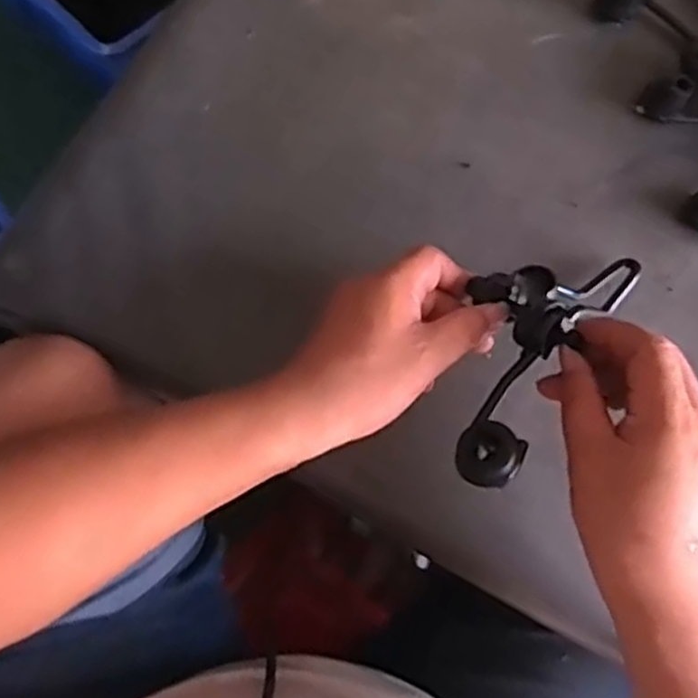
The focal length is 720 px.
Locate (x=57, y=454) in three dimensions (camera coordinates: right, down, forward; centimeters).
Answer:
(-15.1, 5.1, 38.6)

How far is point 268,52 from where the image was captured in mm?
517

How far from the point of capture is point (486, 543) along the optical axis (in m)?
0.462

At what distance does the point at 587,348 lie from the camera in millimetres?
404

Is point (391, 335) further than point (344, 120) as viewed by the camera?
No

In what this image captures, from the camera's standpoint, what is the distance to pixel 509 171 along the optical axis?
0.505m

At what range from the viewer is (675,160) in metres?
0.510

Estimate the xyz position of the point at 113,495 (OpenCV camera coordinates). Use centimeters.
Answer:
(-11.6, 6.9, 37.2)

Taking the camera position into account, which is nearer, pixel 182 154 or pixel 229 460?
pixel 229 460

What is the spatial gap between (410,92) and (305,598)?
473mm

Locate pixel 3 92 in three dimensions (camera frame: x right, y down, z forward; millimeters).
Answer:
(-605, -451, 1206)

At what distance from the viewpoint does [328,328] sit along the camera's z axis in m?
0.403

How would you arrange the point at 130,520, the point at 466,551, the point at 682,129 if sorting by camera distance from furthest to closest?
1. the point at 682,129
2. the point at 466,551
3. the point at 130,520

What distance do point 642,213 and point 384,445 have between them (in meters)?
0.243

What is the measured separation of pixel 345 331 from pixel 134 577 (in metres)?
0.207

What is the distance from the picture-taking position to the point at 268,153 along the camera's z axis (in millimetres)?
520

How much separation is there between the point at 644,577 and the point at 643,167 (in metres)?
0.292

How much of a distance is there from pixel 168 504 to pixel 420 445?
16.2 centimetres

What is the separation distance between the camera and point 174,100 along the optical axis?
50.4 cm

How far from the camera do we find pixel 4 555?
0.360 m

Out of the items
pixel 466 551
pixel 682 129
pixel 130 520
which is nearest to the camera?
pixel 130 520

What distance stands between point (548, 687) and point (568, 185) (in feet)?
1.109

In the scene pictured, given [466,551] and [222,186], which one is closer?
[466,551]
